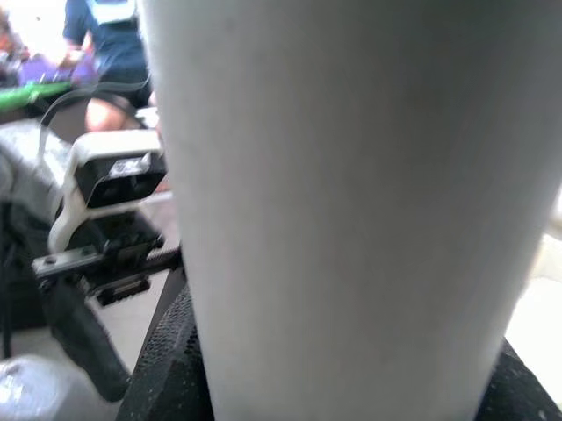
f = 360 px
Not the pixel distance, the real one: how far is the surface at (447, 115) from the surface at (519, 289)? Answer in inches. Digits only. 1.4
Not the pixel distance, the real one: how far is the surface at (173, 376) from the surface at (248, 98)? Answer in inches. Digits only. 1.9
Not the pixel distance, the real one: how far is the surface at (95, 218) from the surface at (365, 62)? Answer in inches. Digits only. 8.1
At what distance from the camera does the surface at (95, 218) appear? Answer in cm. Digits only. 20.6
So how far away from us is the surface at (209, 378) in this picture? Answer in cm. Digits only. 6.2
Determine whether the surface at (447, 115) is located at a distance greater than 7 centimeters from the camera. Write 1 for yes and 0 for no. 0
